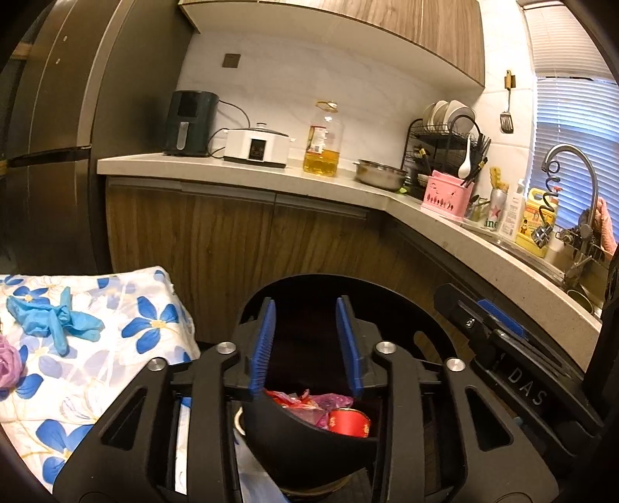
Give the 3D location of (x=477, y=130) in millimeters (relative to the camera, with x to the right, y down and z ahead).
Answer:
(841, -571, 832)

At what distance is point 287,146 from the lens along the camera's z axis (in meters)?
0.911

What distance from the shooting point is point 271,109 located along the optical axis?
41.11 inches

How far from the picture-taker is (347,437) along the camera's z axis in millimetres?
104

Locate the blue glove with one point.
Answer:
(52, 321)

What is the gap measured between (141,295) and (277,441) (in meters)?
0.284

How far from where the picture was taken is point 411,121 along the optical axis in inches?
45.04

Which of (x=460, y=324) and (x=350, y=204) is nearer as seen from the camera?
(x=460, y=324)

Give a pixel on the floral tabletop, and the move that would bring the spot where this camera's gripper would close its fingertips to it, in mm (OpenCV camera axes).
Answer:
(128, 333), offset (-224, 74, 87)

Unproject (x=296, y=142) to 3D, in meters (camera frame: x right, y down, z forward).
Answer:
(-0.055, -0.533, 1.124)

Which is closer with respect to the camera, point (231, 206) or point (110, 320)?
point (110, 320)

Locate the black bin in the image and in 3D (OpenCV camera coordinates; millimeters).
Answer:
(310,437), at (2, 121, 113)

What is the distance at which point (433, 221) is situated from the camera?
0.463 m

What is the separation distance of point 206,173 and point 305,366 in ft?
1.830

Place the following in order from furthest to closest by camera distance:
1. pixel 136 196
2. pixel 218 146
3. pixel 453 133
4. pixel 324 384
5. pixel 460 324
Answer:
pixel 218 146, pixel 453 133, pixel 136 196, pixel 324 384, pixel 460 324

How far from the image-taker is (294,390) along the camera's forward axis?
1.124 ft

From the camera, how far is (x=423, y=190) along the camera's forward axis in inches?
42.31

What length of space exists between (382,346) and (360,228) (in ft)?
2.272

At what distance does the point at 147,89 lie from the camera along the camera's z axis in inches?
25.84

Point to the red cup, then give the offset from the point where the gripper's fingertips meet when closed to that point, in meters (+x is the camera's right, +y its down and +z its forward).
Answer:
(349, 423), offset (0.062, 0.223, 0.138)

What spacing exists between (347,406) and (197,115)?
3.612ft
